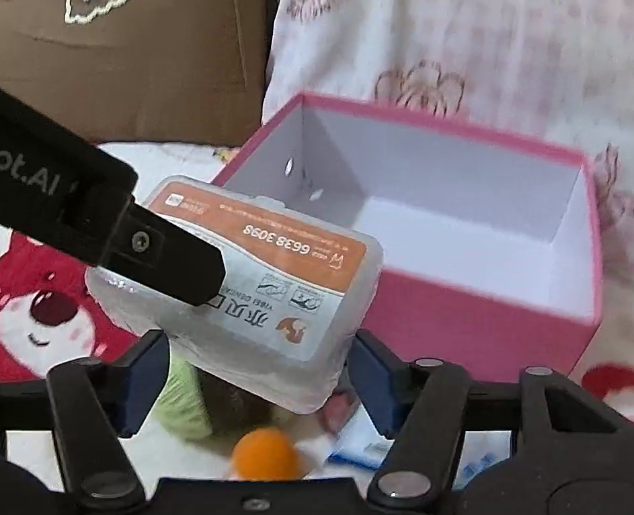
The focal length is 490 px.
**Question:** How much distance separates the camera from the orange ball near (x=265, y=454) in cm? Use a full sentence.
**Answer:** Measured from the camera, the orange ball near (x=265, y=454) is 28.0 cm away.

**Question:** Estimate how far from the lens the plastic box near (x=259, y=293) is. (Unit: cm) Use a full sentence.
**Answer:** The distance between the lens and the plastic box near (x=259, y=293) is 13.3 cm.

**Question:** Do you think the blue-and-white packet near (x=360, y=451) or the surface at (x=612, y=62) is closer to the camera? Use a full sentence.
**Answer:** Out of the blue-and-white packet near (x=360, y=451) and the surface at (x=612, y=62), closest to the camera is the blue-and-white packet near (x=360, y=451).

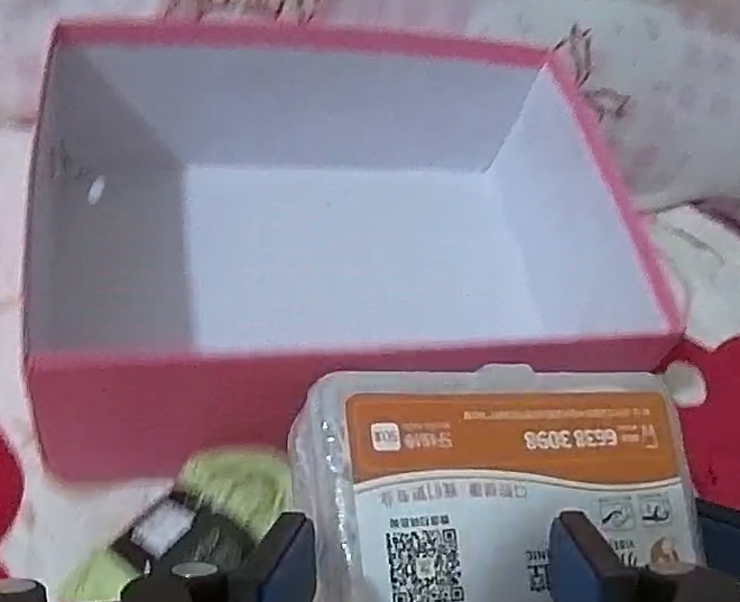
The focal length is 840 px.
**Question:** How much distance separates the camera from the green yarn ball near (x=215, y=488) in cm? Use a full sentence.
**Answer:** Measured from the camera, the green yarn ball near (x=215, y=488) is 30.7 cm away.

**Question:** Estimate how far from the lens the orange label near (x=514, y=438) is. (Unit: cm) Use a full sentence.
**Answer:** The distance between the lens and the orange label near (x=514, y=438) is 14.1 cm.

